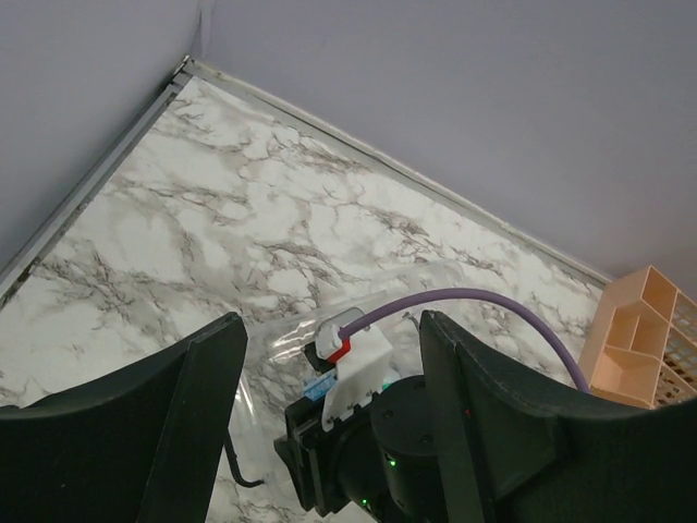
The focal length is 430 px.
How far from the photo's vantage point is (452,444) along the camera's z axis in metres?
0.107

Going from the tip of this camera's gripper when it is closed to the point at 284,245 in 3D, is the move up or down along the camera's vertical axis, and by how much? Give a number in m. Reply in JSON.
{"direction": "up", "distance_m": 0.048}

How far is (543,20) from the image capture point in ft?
1.565

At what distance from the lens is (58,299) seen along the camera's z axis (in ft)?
1.532

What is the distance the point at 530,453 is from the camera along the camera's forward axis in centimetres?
6.1

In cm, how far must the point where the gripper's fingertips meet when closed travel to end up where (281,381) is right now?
39.2

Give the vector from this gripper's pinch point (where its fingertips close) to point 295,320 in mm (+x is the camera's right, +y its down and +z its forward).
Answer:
(-66, 51, 402)

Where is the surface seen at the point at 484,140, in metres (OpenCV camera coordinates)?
(0.197, -0.190, 0.636)

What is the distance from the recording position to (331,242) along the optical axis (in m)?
0.618

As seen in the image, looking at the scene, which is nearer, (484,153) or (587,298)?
(484,153)

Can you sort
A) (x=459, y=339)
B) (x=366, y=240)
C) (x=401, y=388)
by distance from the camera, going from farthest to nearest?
1. (x=366, y=240)
2. (x=401, y=388)
3. (x=459, y=339)

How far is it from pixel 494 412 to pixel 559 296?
2.415 ft

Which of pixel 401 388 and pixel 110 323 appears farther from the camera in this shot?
pixel 110 323

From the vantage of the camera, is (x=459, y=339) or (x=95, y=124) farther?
(x=95, y=124)

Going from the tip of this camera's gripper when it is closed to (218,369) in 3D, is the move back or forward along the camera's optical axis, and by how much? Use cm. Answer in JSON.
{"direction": "back", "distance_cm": 3.1}

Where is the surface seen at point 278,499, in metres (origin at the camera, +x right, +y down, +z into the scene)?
(-0.081, 0.254, 0.464)

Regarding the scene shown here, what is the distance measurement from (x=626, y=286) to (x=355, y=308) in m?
0.630

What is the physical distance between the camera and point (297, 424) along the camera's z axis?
307 millimetres

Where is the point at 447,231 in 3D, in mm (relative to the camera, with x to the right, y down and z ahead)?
(156, -59, 704)

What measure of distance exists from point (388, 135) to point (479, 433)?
65.1 cm

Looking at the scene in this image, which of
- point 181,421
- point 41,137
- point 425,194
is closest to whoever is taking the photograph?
point 181,421

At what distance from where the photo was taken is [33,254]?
47.9cm

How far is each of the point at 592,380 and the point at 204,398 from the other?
67.3cm

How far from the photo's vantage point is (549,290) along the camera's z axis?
731 mm

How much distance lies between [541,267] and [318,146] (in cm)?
43.7

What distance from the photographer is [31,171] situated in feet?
1.457

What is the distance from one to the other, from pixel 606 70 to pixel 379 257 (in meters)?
0.366
